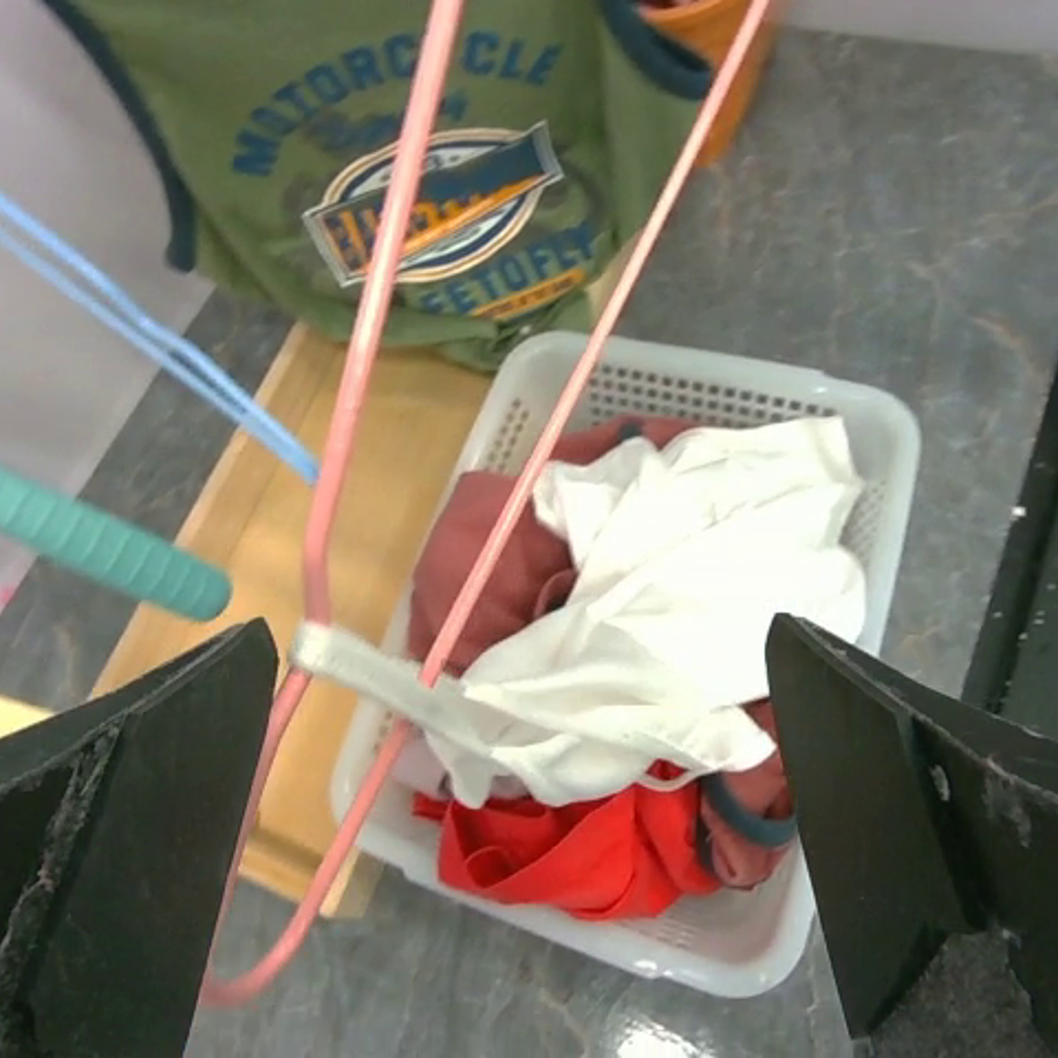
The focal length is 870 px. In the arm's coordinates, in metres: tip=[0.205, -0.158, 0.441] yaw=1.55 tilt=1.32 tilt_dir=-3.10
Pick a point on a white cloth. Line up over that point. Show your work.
White cloth: at (704, 538)
Spot straight below the gripper: (680, 832)
Error right in the image ≈ 0.026 m
Error up in the image ≈ 0.144 m
Image right, in the arm's axes = (cos(yaw), sin(yaw)) = (cos(1.55), sin(1.55)) = (0.021, 1.000)
Image up, in the arm's axes = (-sin(yaw), cos(yaw)) = (-1.000, 0.021)
Move = error right · image right + error up · image up = 0.026 · (0.021, 1.000) + 0.144 · (-1.000, 0.021) = (-0.143, 0.029) m
Goal = tip + move = (0.205, -0.158) + (-0.143, 0.029) = (0.062, -0.129) m
Distance to move = √((-0.143)² + 0.029²) = 0.146 m
Lined up already (within 0.02 m)? 0.146 ≥ 0.02, so no
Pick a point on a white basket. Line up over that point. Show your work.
White basket: at (732, 942)
Spot straight below the gripper: (680, 832)
Error right in the image ≈ 0.021 m
Error up in the image ≈ -0.053 m
Image right, in the arm's axes = (cos(yaw), sin(yaw)) = (cos(1.55), sin(1.55)) = (0.021, 1.000)
Image up, in the arm's axes = (-sin(yaw), cos(yaw)) = (-1.000, 0.021)
Move = error right · image right + error up · image up = 0.021 · (0.021, 1.000) + (-0.053) · (-1.000, 0.021) = (0.053, 0.020) m
Goal = tip + move = (0.205, -0.158) + (0.053, 0.020) = (0.258, -0.138) m
Distance to move = √(0.053² + 0.020²) = 0.057 m
Lined up already (within 0.02 m)? 0.057 ≥ 0.02, so no
